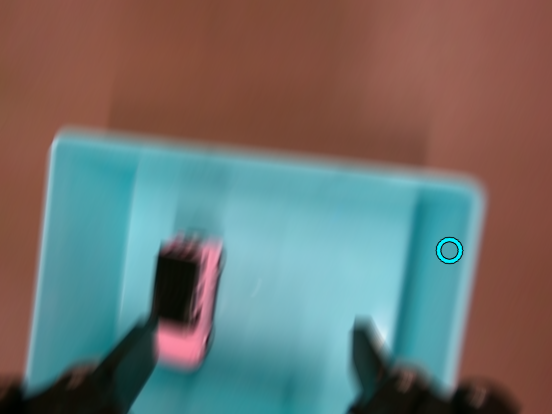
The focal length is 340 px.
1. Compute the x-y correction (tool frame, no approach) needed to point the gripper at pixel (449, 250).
Right: 13.4 cm / up: 2.1 cm.
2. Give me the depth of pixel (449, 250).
23.8 cm.
